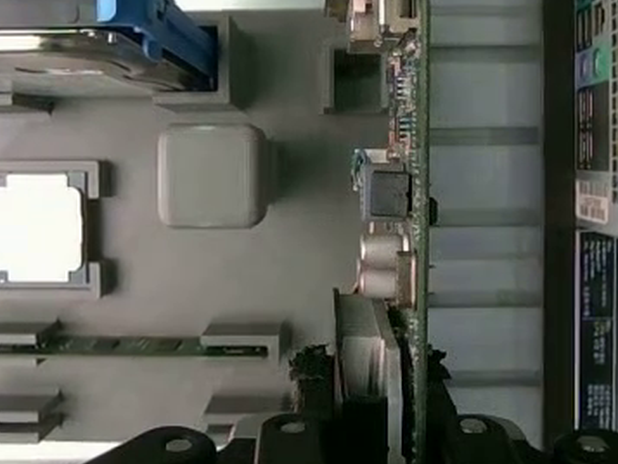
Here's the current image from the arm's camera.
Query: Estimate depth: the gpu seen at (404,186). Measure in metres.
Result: 0.134
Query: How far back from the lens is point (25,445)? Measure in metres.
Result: 0.357
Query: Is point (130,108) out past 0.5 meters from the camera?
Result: no
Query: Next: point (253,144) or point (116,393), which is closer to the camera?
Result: point (253,144)
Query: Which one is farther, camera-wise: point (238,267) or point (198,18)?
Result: point (238,267)
